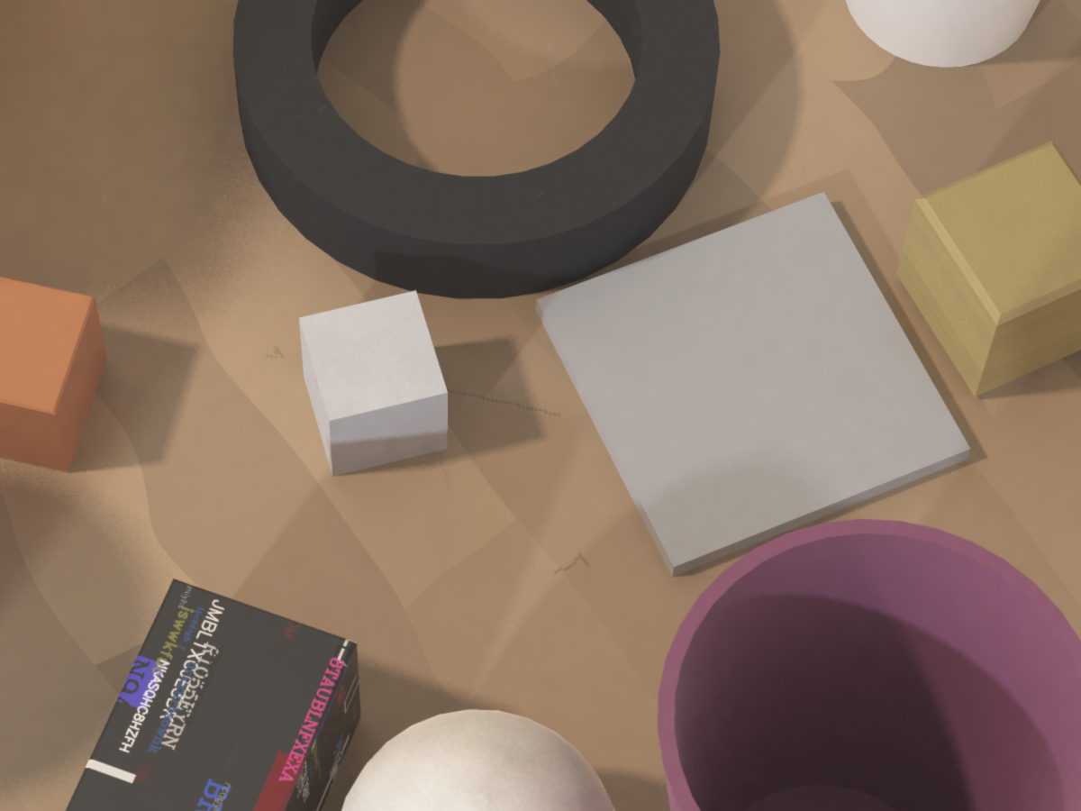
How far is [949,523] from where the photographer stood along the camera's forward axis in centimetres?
70.4

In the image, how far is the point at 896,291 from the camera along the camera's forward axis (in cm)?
73.2

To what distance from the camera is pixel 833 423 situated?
70.9 cm

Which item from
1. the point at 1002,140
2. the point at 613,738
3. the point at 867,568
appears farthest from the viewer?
the point at 1002,140

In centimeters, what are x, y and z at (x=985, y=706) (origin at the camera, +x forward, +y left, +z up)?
(61.8, -8.6, -5.8)

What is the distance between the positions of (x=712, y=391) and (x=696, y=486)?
0.079ft

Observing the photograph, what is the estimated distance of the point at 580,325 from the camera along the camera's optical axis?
719mm

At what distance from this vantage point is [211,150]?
0.744 metres

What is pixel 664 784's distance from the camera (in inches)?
26.50

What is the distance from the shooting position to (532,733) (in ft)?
2.054

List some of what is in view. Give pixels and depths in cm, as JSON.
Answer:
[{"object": "tile", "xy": [750, 382], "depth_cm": 71.3}, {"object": "block", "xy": [1000, 267], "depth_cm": 69.4}]

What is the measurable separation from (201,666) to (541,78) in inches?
7.37

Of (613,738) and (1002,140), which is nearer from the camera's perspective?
(613,738)

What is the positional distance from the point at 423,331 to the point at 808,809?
132 mm

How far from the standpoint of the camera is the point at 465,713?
63.2cm

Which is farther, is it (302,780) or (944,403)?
(944,403)

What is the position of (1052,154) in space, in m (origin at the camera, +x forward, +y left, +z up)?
(0.708, -0.113, 0.055)

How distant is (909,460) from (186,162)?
18.1 centimetres
